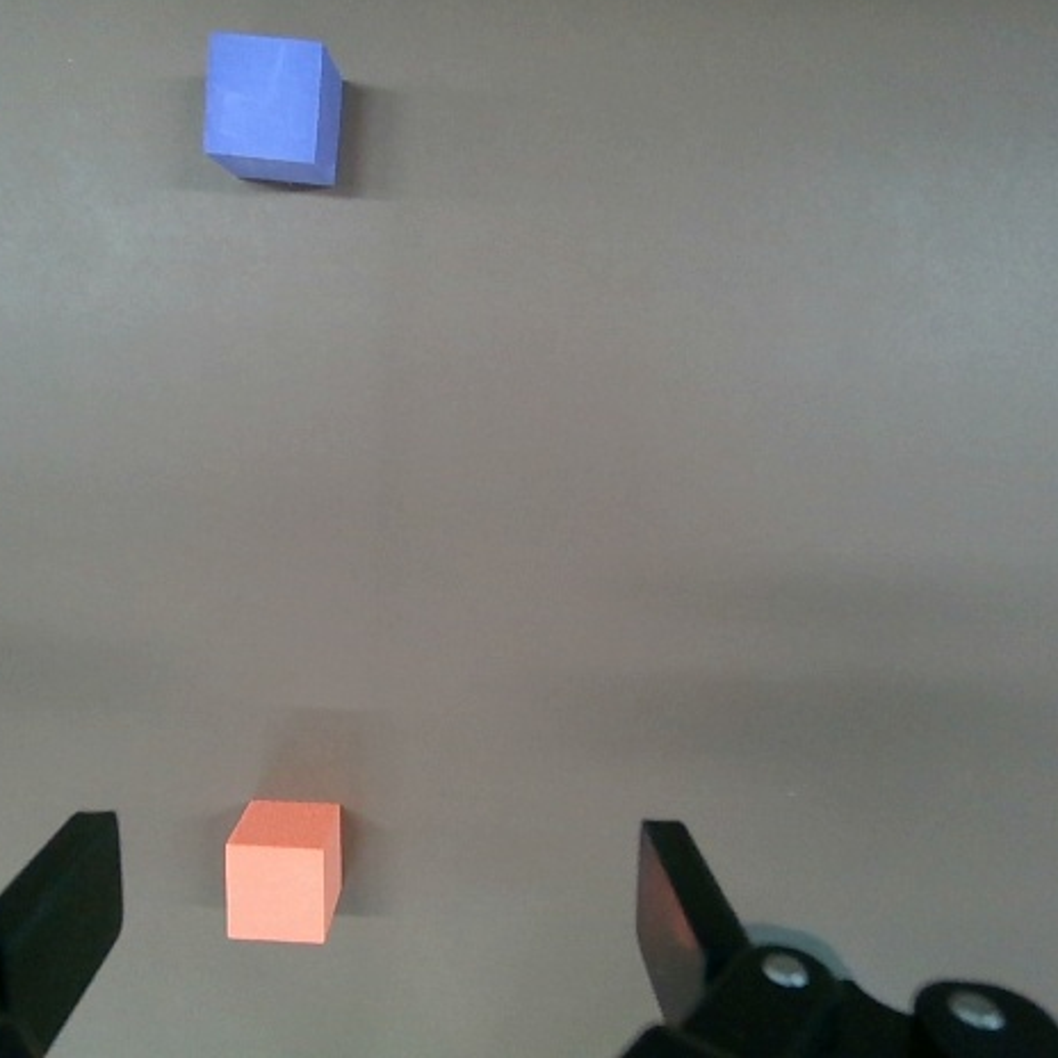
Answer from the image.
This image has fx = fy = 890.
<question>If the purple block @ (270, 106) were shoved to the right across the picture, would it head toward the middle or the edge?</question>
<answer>the middle</answer>
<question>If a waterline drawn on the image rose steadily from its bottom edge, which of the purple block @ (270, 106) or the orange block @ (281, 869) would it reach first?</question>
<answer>the orange block</answer>
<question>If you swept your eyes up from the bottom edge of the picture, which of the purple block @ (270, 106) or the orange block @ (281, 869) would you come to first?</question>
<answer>the orange block</answer>
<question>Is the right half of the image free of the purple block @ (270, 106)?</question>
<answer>yes</answer>
